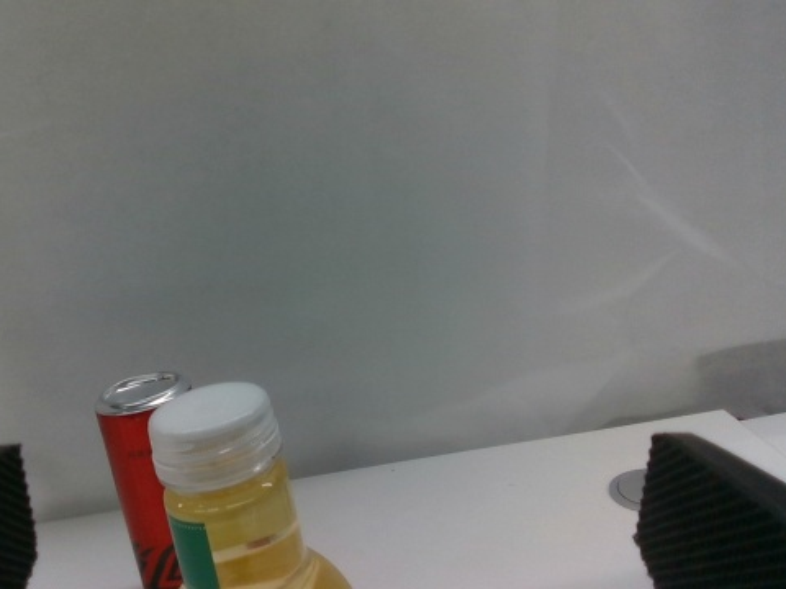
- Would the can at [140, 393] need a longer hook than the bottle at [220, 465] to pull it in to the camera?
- Yes.
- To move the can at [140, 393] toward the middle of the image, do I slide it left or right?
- Right.
